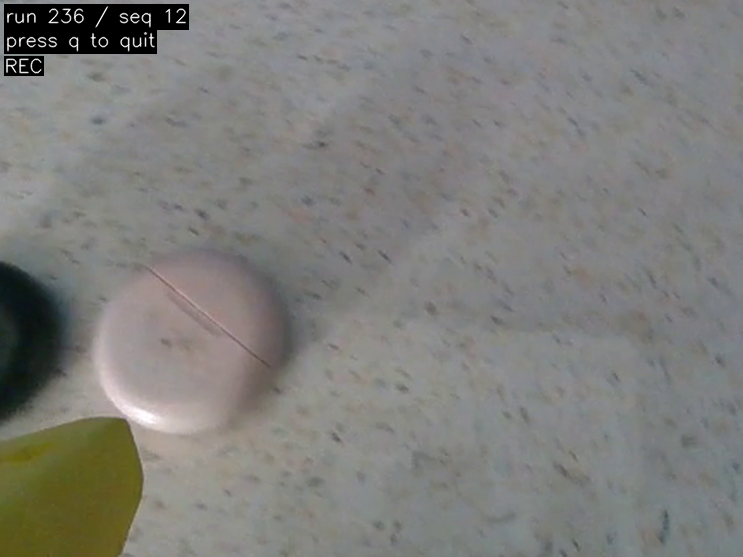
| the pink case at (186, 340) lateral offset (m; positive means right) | -0.07 |
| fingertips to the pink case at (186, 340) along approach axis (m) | 0.07 |
